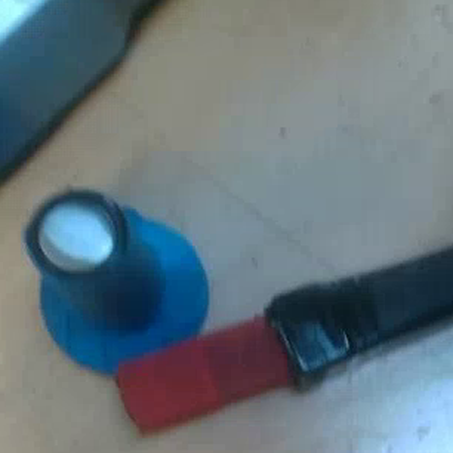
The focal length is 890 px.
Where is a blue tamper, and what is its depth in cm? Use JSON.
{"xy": [125, 283], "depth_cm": 23.0}
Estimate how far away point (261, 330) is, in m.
0.255
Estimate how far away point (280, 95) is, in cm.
29.9
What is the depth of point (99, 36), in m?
0.274
